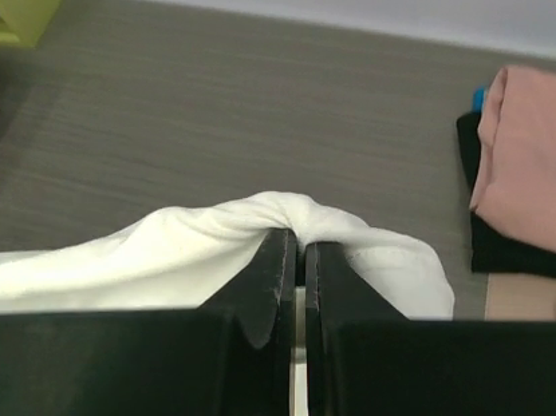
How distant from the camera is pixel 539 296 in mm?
515

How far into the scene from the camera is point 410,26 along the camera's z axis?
69.0 cm

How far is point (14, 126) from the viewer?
2.414ft

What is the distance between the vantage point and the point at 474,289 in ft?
1.750

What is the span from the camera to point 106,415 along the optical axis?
1.27 inches

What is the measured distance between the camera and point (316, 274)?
0.101m

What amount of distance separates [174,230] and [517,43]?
647mm

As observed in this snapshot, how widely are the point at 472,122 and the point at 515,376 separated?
0.607m

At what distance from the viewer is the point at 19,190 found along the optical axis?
68.7 cm

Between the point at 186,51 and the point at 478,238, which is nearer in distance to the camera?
the point at 478,238

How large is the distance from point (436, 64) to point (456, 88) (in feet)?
0.154

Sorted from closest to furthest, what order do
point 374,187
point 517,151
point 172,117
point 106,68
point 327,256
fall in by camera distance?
point 327,256
point 517,151
point 374,187
point 172,117
point 106,68

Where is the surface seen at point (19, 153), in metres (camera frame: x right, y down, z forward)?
(-0.342, -0.074, 0.714)

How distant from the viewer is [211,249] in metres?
0.153

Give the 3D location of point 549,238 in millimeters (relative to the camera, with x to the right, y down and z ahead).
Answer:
(258, 29, 481)

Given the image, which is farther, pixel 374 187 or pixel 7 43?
pixel 7 43

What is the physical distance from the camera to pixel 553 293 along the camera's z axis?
20.15 inches

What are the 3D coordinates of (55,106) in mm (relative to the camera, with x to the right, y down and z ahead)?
(-308, -142, 740)

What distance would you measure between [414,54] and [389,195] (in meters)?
0.217

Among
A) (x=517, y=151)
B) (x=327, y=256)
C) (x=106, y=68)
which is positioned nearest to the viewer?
(x=327, y=256)

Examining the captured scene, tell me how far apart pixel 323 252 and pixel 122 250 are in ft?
0.256

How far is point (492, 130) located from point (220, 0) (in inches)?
17.72

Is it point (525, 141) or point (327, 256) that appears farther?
point (525, 141)
